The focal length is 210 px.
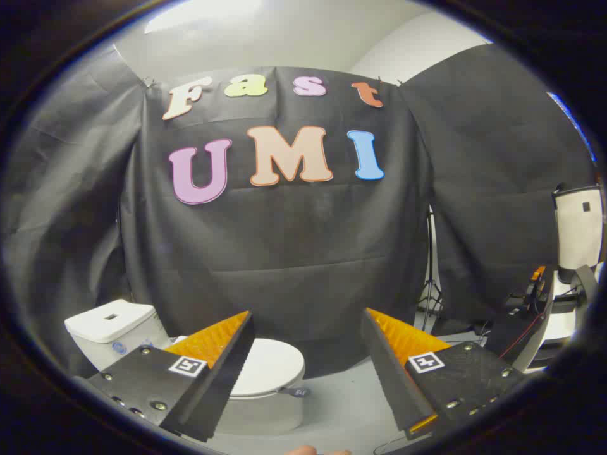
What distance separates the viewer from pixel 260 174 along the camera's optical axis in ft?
2.801

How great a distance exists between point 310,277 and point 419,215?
704 millimetres

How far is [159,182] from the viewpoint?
78.8cm

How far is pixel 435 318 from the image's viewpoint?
0.958 m

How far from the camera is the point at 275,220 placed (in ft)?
2.852

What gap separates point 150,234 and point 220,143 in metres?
0.575

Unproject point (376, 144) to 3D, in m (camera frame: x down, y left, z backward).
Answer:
(-0.538, -0.403, -1.025)

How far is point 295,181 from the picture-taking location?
0.891 m

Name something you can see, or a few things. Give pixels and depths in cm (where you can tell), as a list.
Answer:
- red cable (522, 332)
- cistern (111, 328)
- white toilet (253, 404)
- tripod stand (430, 284): 97.7 cm
- white bag (579, 227)

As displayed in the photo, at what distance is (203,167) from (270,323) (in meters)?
0.842

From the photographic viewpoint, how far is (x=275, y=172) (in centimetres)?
87.3

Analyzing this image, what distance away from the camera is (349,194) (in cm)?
95.0

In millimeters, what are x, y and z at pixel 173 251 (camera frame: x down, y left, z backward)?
(113, 576, -785)

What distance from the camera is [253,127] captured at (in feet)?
2.834

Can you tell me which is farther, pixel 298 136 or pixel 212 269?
pixel 298 136

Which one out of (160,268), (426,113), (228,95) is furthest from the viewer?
(426,113)

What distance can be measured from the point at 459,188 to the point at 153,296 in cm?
170.7

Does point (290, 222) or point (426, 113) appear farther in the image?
point (426, 113)
